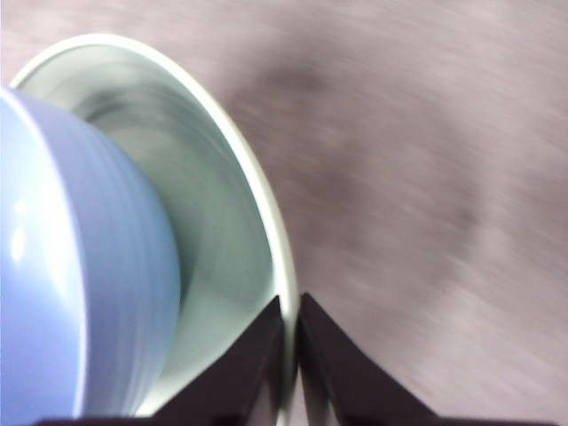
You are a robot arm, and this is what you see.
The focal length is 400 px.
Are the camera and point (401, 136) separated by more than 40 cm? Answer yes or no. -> no
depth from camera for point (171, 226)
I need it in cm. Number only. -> 15.3
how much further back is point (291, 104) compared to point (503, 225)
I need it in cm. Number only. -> 6.6
